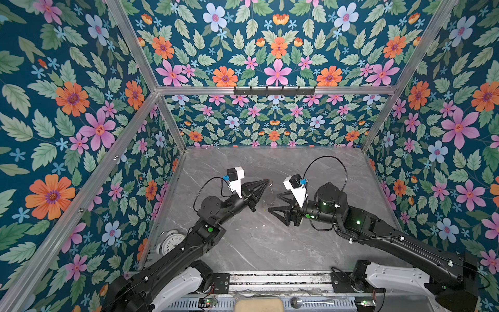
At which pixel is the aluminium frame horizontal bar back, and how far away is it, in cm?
(161, 91), 94.5 cm
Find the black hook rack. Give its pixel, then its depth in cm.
(283, 91), 94.0 cm
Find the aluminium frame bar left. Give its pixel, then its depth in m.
(93, 187), 0.593 m
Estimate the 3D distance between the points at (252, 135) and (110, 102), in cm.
70.0
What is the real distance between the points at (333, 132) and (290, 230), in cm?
66.2
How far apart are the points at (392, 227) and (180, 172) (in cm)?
105.0
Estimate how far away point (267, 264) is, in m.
0.802
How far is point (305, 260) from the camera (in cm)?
81.7
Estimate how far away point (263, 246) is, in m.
0.855
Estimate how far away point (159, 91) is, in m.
0.945
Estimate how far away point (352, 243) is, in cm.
85.8
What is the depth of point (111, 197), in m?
0.716
